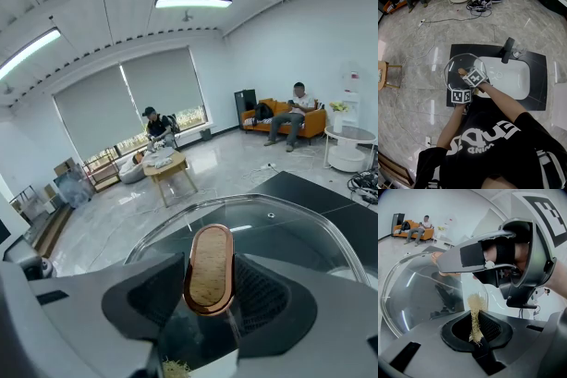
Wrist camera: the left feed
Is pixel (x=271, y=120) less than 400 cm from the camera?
Yep
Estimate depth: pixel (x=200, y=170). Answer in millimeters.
Around 2154 mm.
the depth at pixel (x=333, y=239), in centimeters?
11.4 cm.
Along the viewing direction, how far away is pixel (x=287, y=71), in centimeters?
About 176.7 cm from the camera.
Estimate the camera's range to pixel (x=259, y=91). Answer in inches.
Its depth is about 103.2 in.
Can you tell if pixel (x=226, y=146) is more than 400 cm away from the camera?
Nope
